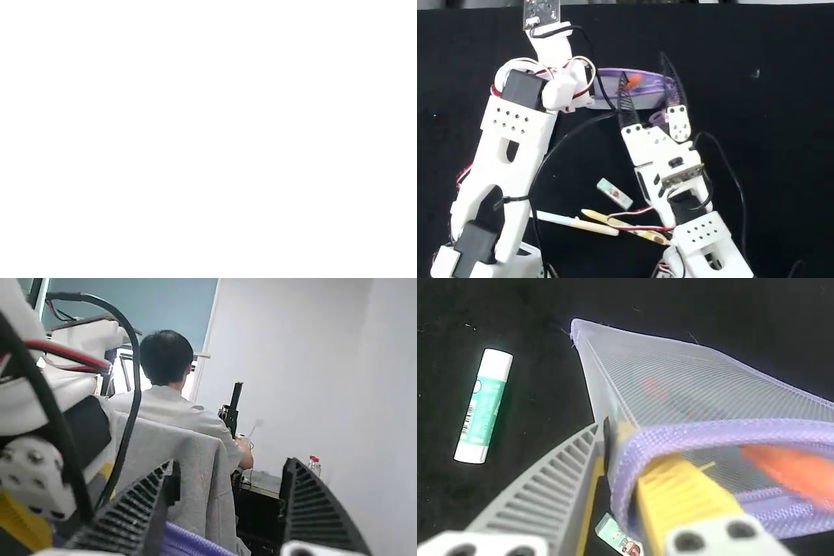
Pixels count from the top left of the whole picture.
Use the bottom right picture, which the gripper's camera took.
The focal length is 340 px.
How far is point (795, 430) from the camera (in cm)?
11.3
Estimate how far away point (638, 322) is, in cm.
29.4
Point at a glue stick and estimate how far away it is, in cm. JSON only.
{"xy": [485, 406], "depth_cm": 24.8}
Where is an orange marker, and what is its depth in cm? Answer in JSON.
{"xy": [806, 471], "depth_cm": 13.0}
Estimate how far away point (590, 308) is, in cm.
28.5
